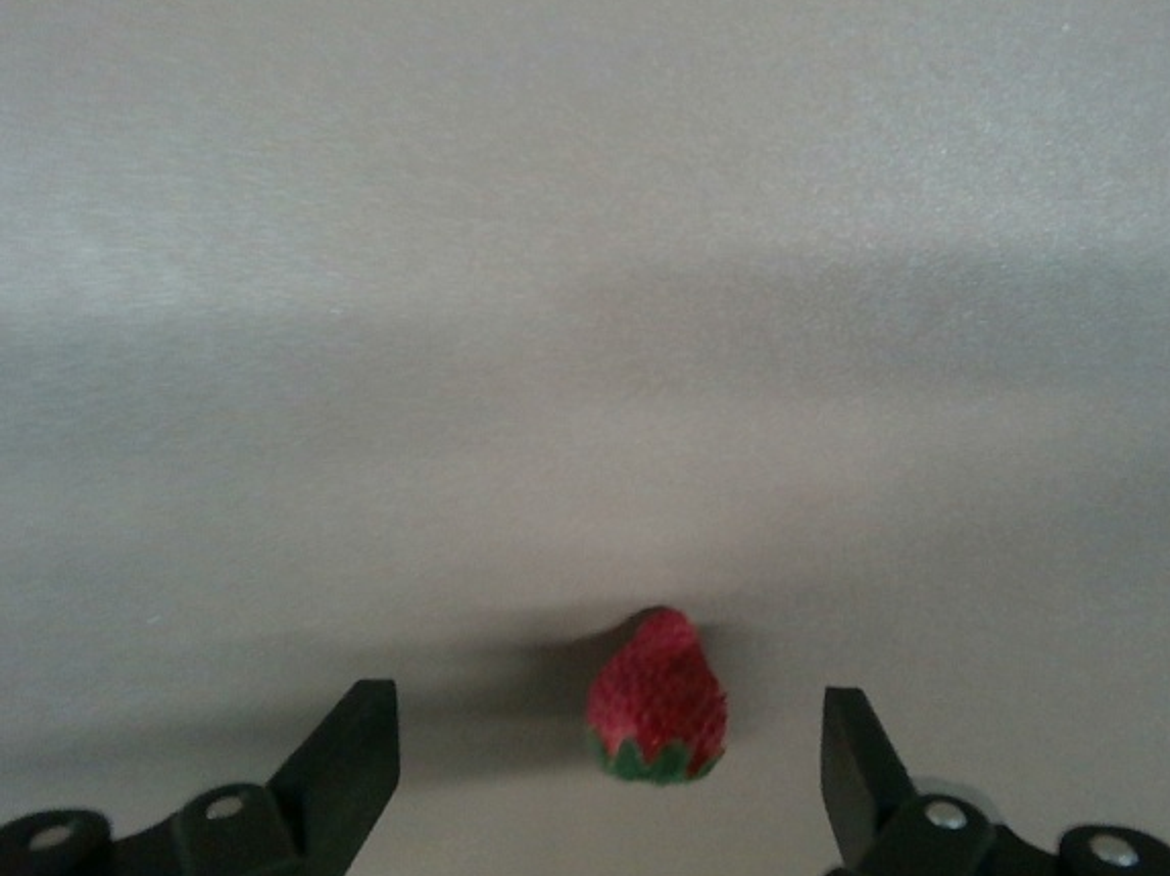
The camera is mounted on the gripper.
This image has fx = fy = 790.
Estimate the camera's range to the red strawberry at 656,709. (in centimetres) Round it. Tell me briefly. Close to 16 cm.
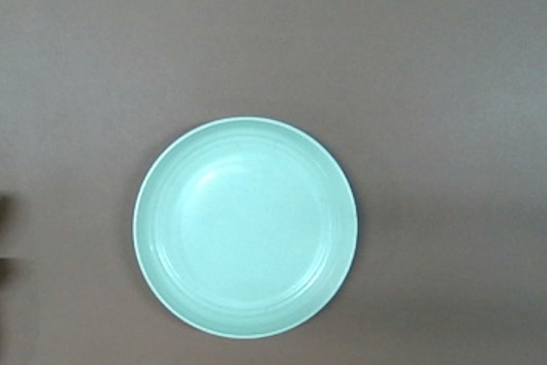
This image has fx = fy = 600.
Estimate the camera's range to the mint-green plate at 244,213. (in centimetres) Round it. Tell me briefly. Close to 55 cm.
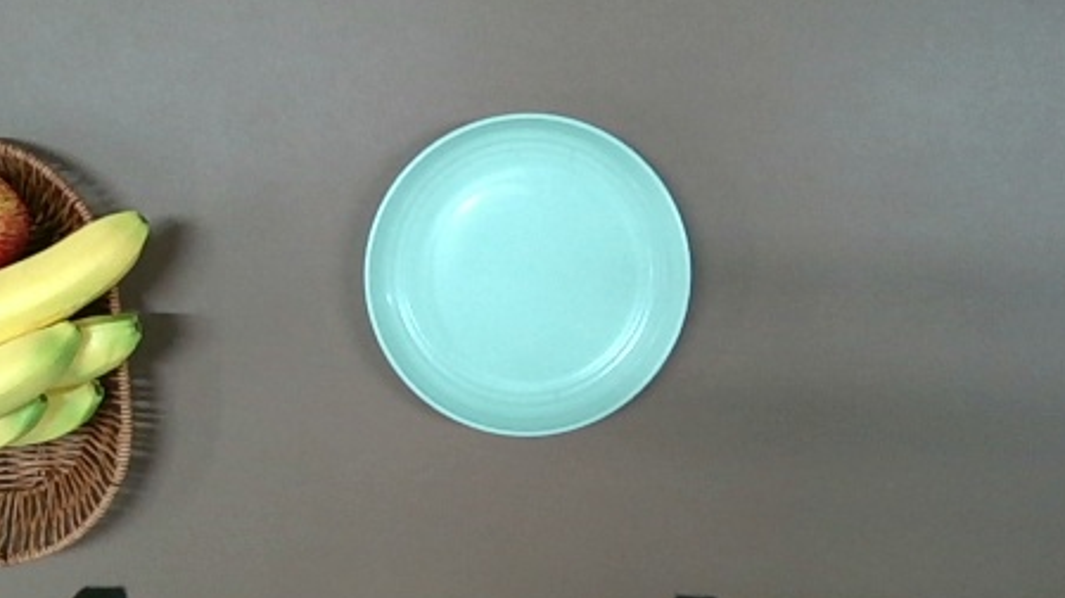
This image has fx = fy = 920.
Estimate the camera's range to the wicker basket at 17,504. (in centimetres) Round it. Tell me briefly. Close to 61 cm.
